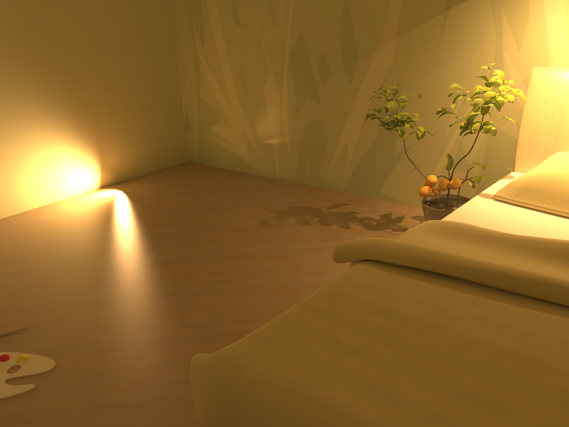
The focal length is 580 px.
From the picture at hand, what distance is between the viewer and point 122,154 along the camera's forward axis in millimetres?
4458

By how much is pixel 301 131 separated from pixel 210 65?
38.5 inches

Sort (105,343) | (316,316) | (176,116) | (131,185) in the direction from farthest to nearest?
(176,116) > (131,185) > (105,343) > (316,316)

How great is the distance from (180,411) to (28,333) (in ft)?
2.97

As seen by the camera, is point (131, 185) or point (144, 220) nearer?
point (144, 220)

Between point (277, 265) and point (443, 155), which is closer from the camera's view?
point (277, 265)

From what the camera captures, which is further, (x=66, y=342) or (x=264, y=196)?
(x=264, y=196)

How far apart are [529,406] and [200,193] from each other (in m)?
3.13

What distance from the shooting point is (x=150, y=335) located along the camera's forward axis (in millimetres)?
2390

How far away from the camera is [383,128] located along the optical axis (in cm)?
364

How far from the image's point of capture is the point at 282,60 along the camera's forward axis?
3.99m

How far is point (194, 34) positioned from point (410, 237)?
9.84ft

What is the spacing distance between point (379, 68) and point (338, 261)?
6.15 feet

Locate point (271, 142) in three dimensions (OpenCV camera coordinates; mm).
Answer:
(-100, -528, 4299)

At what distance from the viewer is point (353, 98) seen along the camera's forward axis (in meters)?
3.71

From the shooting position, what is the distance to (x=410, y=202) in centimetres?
368

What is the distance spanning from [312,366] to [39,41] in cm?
327

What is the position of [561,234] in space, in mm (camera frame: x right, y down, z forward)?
(1049, 80, 2203)

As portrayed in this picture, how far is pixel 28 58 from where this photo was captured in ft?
12.3

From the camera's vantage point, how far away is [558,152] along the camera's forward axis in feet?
8.79

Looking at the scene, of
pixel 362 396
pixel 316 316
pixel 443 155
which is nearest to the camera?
pixel 362 396

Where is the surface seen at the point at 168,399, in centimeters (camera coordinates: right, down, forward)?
(-40, 64, 200)

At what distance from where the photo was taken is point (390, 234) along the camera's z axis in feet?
10.7
